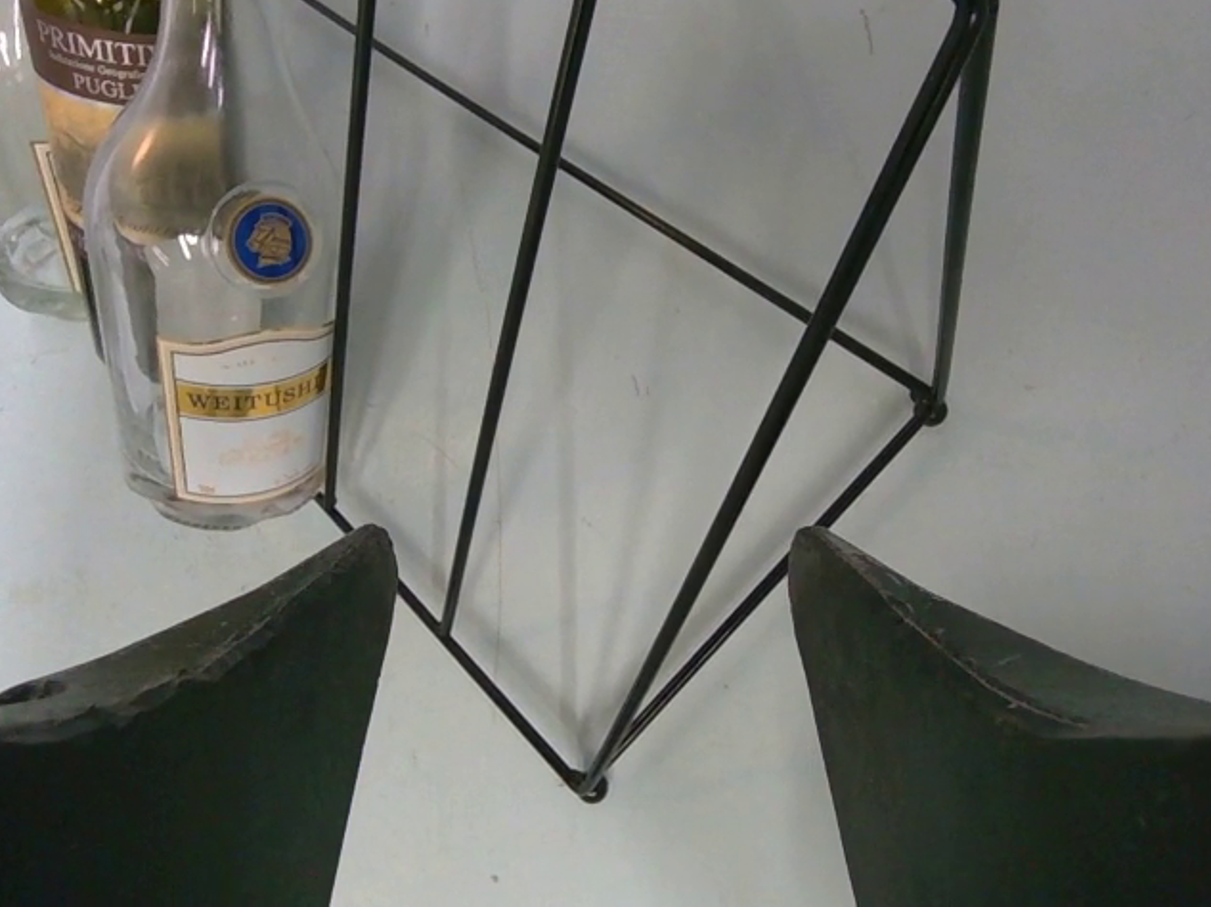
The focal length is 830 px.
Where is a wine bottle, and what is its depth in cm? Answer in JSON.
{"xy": [211, 203], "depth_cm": 26.2}
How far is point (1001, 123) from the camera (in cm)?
34.0
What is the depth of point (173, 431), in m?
0.305
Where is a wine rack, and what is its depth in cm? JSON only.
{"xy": [953, 64], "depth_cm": 13.5}
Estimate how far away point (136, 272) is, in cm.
27.5
